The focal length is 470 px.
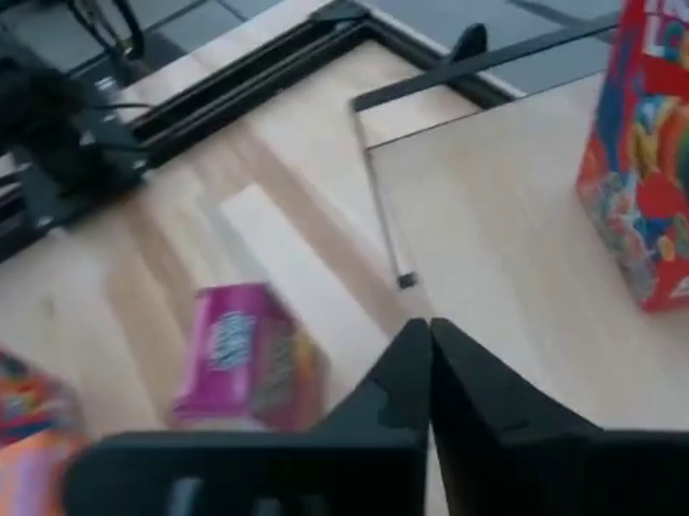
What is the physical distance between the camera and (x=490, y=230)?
20.9 cm

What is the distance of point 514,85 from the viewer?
46.2 centimetres

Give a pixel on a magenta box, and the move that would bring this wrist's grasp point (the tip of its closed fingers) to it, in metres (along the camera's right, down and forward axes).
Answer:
(241, 356), offset (-0.071, 0.031, 0.130)

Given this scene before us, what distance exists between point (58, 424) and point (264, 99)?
1.281 ft

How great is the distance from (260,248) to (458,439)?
1.240 feet

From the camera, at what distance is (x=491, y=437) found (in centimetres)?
5.8

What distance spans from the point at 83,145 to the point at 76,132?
0.046 feet

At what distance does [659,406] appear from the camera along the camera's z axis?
0.151 meters

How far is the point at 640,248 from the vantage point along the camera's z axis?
16.4cm

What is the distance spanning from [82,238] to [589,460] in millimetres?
549

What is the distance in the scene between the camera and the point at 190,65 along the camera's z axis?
63.2 cm

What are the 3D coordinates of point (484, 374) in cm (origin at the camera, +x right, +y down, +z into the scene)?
(2.3, 1.9, 7.3)

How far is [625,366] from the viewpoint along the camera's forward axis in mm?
161

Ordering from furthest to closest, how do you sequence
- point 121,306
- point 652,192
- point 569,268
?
point 121,306 > point 569,268 > point 652,192

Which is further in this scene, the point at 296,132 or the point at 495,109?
the point at 296,132

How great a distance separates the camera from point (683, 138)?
129 millimetres

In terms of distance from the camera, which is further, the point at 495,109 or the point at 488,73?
the point at 488,73

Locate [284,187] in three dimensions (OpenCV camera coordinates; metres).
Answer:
(-0.059, -0.072, 0.474)
